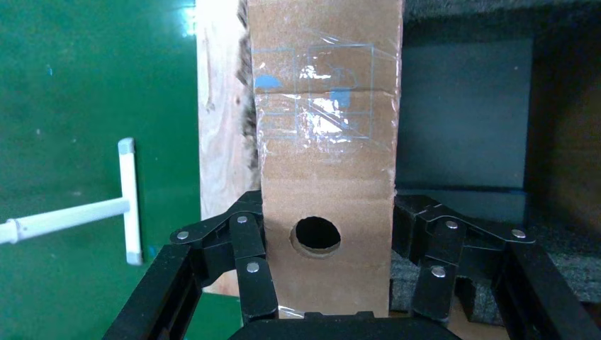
Along the camera's viewing axis, the spot at 468,144 is 333 mm out.
Out of the spot at 427,76 and the spot at 271,124, the one further from the camera is the spot at 427,76.
The spot at 470,210 is at a depth of 337 mm.
